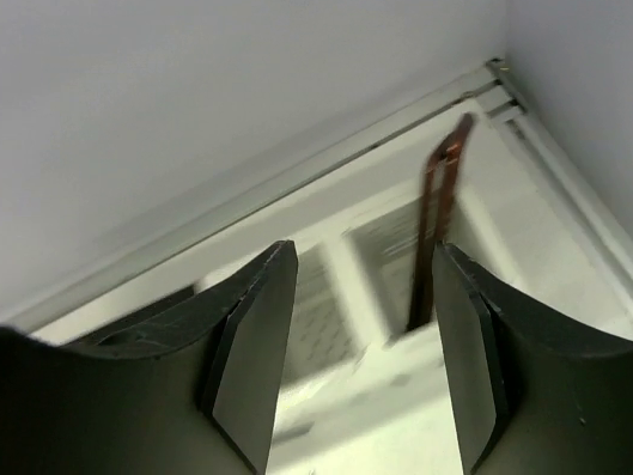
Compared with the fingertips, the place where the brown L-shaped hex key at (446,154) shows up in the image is higher.
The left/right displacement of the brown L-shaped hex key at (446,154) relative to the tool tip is 2.0 in right.
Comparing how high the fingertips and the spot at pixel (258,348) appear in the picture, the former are higher.
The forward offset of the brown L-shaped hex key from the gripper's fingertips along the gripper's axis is 4.8 in.
